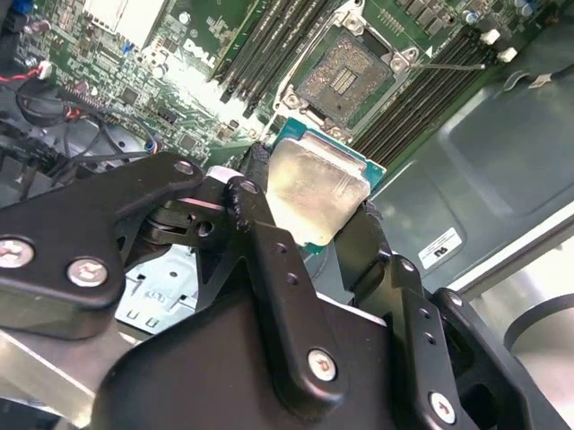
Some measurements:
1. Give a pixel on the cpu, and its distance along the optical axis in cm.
<314, 190>, 14.2 centimetres
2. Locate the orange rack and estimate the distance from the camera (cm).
Not in frame
